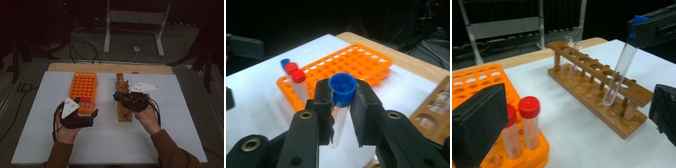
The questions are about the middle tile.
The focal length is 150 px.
the surface at (447, 65)–the surface at (281, 69) distance (centimetres):
153
d(the surface at (437, 64), the surface at (431, 21)) (centimetres):
52
less depth (the surface at (347, 68) vs the surface at (393, 48)):
surface at (347, 68)
distance between the surface at (365, 131) and the surface at (347, 68) (centimetres):
27
estimated depth of the surface at (365, 131) (centimetres):
8
the surface at (437, 64) or the surface at (281, 69) nearer camera:
surface at (281, 69)
the surface at (431, 21) distance from lens (centimetres):
165
